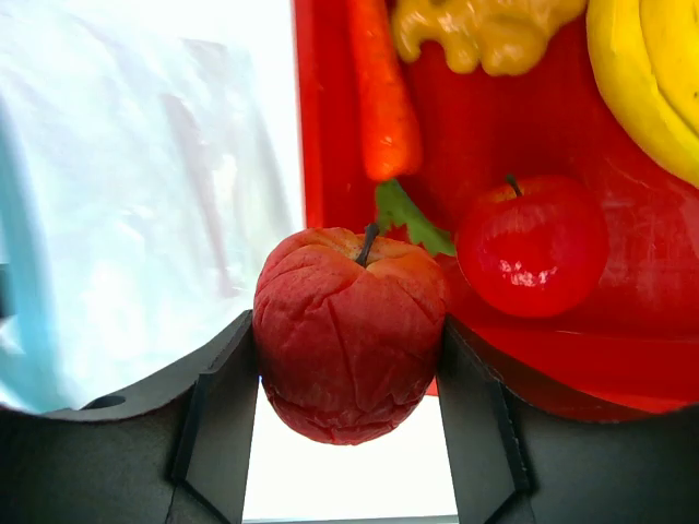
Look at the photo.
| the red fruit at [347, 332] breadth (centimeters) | 5 |
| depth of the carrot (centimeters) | 26 |
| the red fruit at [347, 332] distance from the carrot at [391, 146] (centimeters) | 18 |
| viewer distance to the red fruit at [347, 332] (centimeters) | 11 |
